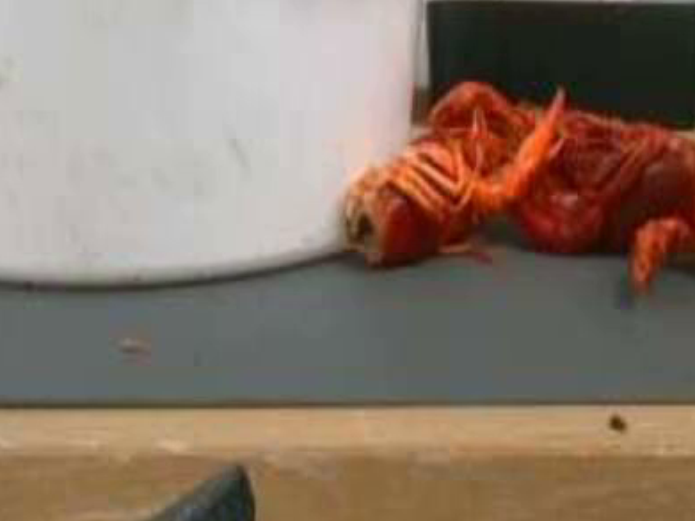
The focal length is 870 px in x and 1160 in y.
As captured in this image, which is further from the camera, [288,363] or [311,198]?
[311,198]

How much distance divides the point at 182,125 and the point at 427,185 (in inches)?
3.33

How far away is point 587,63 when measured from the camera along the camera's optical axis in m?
0.708

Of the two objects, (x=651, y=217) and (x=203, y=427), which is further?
(x=651, y=217)

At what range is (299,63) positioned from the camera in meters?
0.304

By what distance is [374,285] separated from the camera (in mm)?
303

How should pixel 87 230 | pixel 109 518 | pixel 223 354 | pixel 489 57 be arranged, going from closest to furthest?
pixel 109 518, pixel 223 354, pixel 87 230, pixel 489 57

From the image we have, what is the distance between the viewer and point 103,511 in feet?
0.688

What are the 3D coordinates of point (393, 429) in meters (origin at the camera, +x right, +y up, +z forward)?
(0.011, -0.030, 0.204)

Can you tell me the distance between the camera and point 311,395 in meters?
0.224

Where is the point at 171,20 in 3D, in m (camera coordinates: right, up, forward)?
(-0.051, 0.054, 0.287)

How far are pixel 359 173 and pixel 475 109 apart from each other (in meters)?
0.151

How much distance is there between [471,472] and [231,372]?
7.5 cm

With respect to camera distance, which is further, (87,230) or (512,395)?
(87,230)

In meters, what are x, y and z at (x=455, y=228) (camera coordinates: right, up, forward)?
(0.042, 0.009, 0.335)

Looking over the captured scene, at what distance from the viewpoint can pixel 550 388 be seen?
21.5cm

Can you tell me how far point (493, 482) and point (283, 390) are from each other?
61 millimetres

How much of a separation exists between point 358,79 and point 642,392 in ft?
0.489

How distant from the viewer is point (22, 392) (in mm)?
237

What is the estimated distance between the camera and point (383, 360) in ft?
0.790

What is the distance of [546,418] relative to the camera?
20.2 cm

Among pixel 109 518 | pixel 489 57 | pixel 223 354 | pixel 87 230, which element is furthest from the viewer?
pixel 489 57

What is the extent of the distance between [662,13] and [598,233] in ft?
1.382
